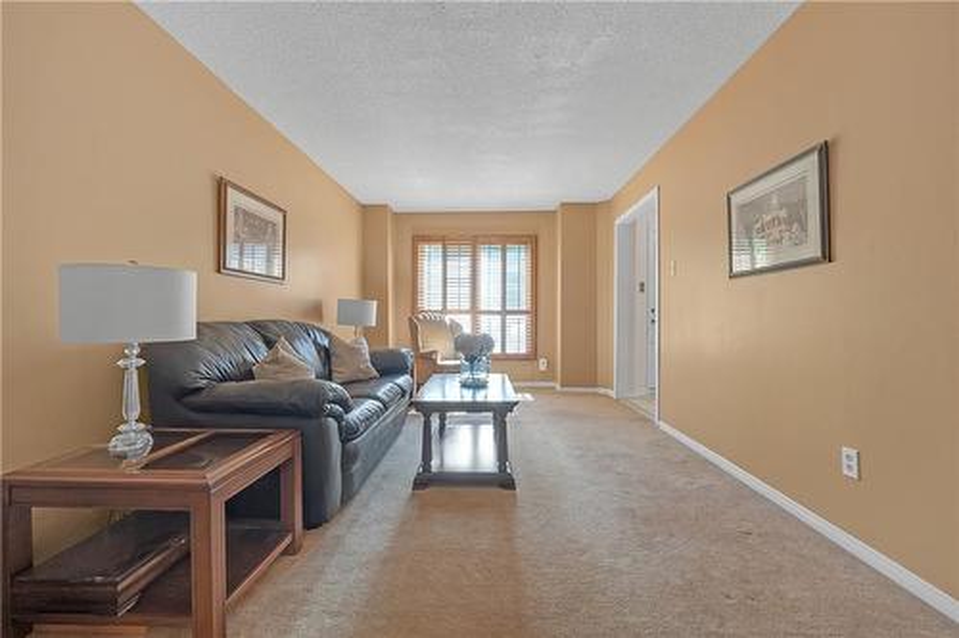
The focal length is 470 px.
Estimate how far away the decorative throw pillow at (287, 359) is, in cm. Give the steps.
Opposite edges: (253, 372), (314, 372)
Actual span ≈ 36.3 cm
Span in the image = 314 − 253 = 61 px
Distance = focal length × actual span ÷ span in the image = 470 × 36.3 ÷ 61 = 279.7 cm
